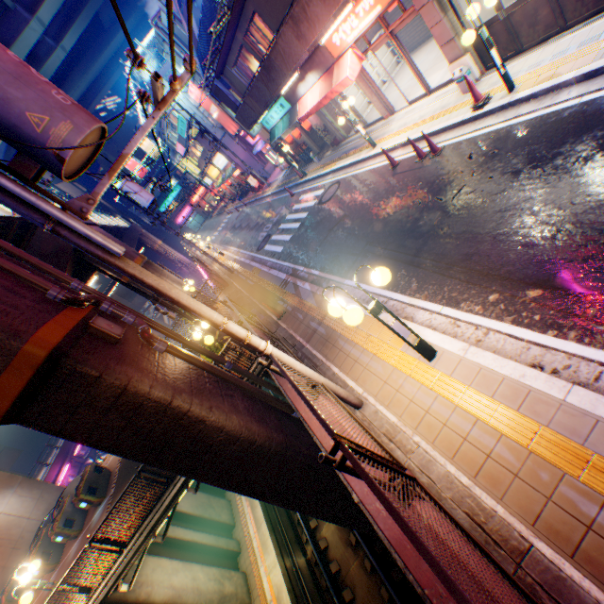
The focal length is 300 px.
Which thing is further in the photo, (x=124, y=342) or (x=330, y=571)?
(x=330, y=571)

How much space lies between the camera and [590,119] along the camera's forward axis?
5.70 metres

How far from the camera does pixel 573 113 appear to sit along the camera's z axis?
20.0 ft

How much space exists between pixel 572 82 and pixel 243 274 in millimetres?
15042

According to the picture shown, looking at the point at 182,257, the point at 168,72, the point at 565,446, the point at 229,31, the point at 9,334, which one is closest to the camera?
the point at 565,446

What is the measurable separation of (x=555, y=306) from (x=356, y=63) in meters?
11.5

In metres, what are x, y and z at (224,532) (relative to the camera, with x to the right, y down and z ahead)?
(-3.93, 11.63, 15.23)

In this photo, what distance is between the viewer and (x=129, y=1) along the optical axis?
4150 centimetres

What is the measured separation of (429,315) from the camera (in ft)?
19.7

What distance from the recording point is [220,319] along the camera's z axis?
4363 millimetres

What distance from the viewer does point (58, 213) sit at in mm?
3311

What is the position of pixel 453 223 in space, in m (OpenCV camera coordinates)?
(3.50, -1.82, 6.98)

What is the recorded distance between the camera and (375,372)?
6.00 m

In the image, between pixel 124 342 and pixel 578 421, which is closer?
pixel 578 421

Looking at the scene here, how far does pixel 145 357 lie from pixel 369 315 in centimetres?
491

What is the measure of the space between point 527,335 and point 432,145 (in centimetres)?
698

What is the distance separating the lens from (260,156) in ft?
102

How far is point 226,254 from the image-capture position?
26344 millimetres

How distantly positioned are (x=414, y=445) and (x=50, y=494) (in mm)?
27289

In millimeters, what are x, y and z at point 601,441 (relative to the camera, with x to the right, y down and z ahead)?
(3118, 1449, 3143)

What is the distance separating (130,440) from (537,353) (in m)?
6.61

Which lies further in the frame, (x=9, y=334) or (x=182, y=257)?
(x=182, y=257)

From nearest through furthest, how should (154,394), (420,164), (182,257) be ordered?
(154,394)
(420,164)
(182,257)
